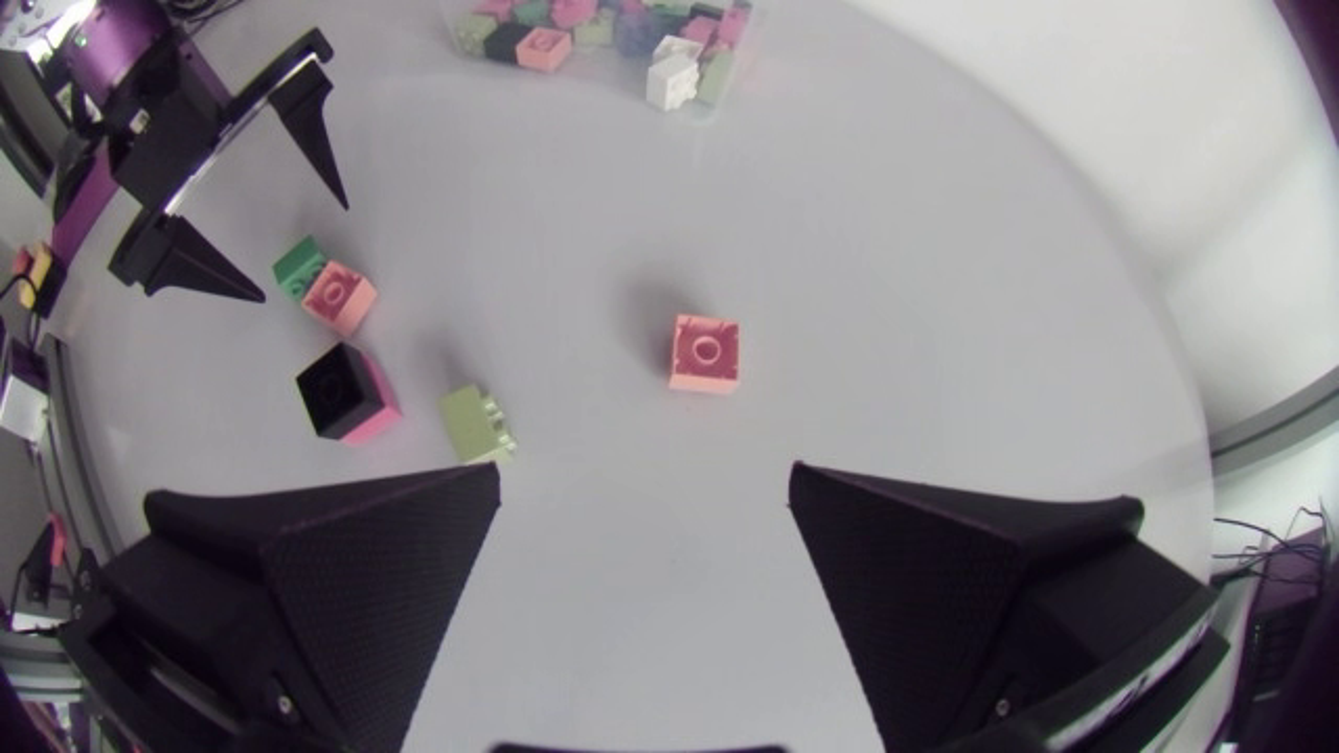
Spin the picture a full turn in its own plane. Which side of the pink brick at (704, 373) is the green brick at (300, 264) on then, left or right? Left
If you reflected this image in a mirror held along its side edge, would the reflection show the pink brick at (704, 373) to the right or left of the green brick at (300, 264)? Left
